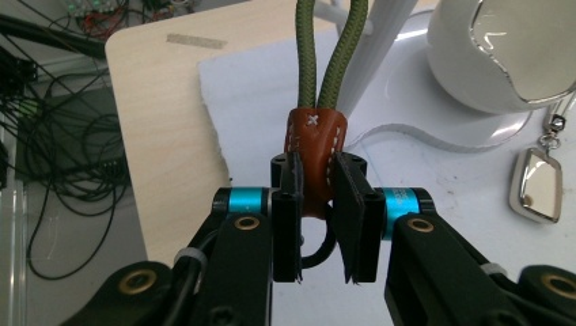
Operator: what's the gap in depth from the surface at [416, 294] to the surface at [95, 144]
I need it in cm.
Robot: 82 centimeters
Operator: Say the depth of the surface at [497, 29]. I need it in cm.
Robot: 29 centimeters
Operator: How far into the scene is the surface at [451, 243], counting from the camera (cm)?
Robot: 6 centimeters
